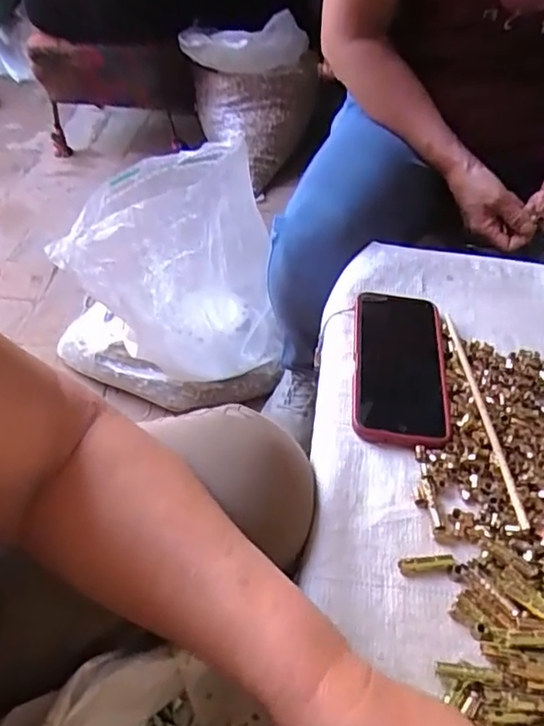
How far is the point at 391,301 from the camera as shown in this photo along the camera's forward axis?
0.567m

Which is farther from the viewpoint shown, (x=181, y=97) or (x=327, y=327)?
(x=181, y=97)

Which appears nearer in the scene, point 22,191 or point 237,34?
point 237,34

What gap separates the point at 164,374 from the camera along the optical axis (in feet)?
3.108

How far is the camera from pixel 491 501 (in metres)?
0.446

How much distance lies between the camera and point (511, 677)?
36.1 centimetres

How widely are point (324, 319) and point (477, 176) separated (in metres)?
0.270

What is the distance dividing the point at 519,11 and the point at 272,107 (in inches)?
25.18

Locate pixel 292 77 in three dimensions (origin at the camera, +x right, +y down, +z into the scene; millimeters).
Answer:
(40, -546, 1132)

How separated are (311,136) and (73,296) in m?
0.572

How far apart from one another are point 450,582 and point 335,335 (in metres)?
0.237

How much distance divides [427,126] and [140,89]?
0.677m

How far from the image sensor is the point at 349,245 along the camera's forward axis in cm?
60.2

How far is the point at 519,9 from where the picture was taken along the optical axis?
62.1 cm

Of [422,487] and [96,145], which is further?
[96,145]

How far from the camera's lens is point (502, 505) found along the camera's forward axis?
443 mm

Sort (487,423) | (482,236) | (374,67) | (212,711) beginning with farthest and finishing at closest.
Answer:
1. (482,236)
2. (374,67)
3. (487,423)
4. (212,711)

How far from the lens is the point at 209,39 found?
1070mm

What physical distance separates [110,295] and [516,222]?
500mm

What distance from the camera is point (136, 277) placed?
727mm

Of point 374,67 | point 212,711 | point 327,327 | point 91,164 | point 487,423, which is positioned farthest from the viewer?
point 91,164

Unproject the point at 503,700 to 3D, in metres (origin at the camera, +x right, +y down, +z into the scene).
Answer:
(0.138, 0.201, 0.357)

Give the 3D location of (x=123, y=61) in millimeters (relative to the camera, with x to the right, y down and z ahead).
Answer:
(-274, -557, 1093)
